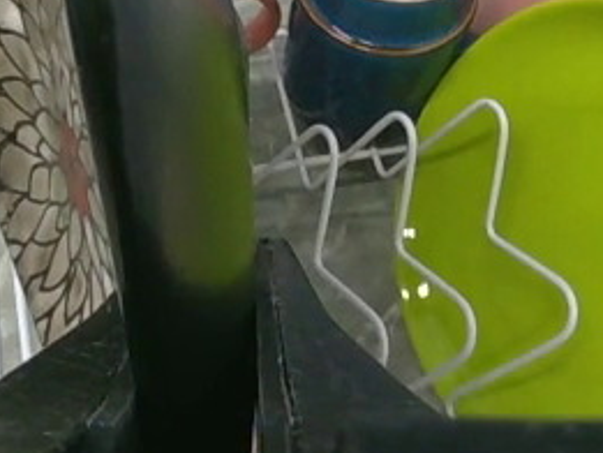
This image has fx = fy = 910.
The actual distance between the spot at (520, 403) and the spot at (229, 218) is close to 209 millimeters.
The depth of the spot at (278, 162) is 369 millimeters.
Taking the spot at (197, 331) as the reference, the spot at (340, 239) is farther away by 257 millimeters.
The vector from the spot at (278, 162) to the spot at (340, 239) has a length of 40 millimeters.
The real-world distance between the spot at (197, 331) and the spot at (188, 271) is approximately 8 millimeters.
